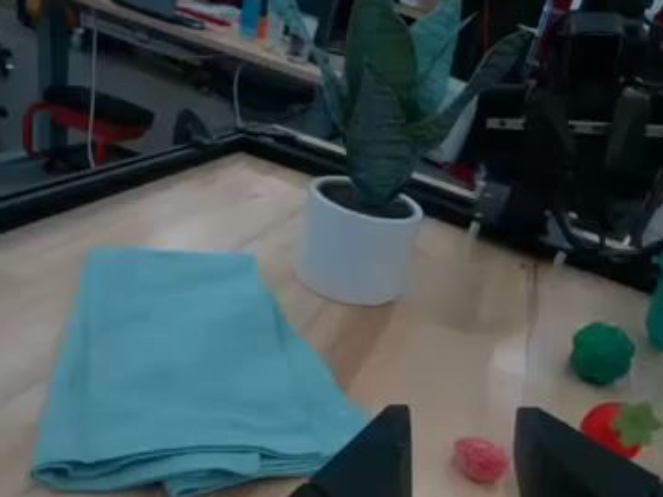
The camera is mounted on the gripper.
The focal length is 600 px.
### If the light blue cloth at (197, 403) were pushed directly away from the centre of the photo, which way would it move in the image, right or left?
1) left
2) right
1) left

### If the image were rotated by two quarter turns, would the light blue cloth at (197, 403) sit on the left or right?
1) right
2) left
1) right

